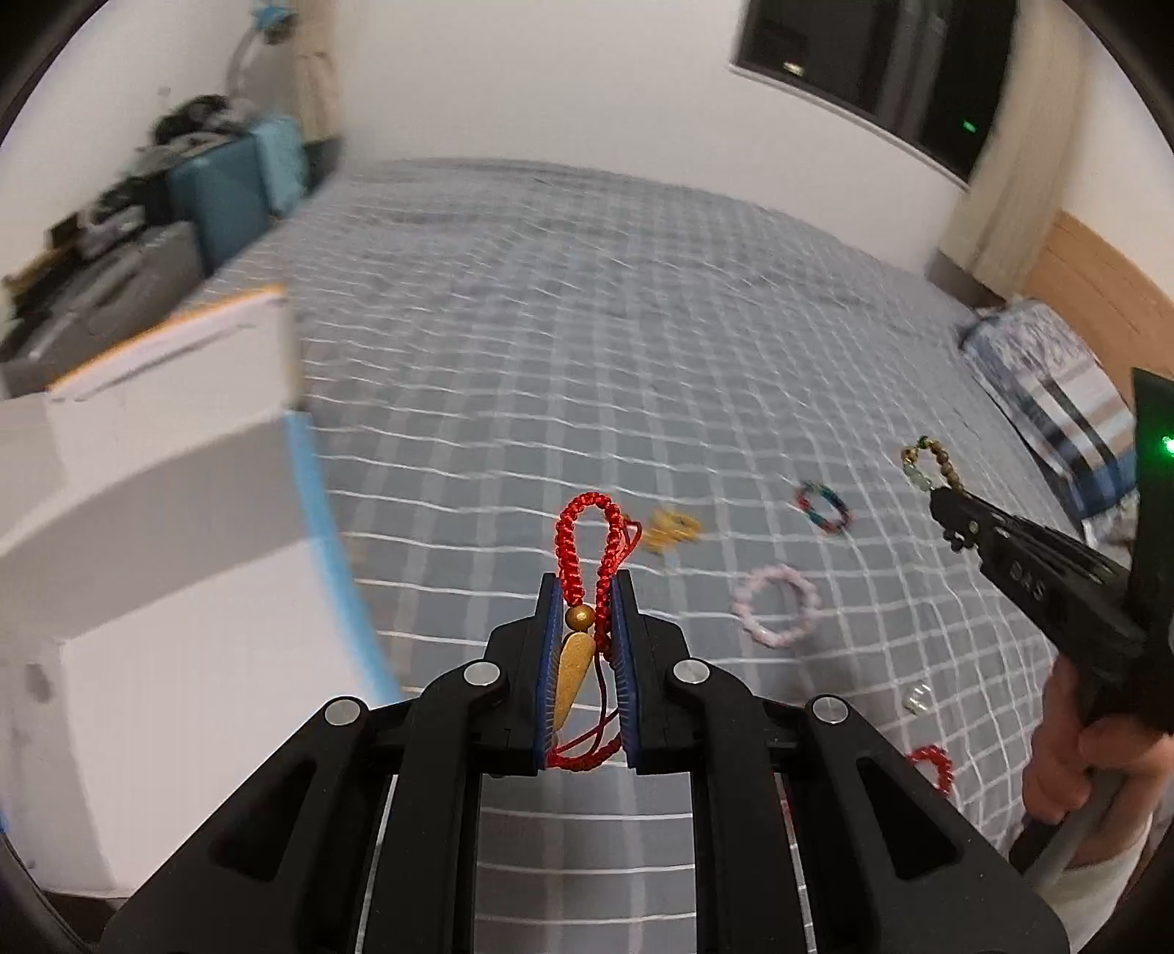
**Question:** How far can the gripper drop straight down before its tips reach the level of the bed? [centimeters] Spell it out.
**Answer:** Seventeen centimetres

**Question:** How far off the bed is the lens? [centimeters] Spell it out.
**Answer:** Twenty-nine centimetres

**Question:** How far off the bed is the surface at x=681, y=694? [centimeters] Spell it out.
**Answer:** Twenty-one centimetres

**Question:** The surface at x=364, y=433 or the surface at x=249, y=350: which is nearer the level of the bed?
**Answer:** The surface at x=364, y=433

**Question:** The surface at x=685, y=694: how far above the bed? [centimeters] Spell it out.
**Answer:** Twenty-one centimetres

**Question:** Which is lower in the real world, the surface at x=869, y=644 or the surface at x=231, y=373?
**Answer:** The surface at x=869, y=644

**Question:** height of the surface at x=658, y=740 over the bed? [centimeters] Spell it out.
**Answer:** Twenty-one centimetres

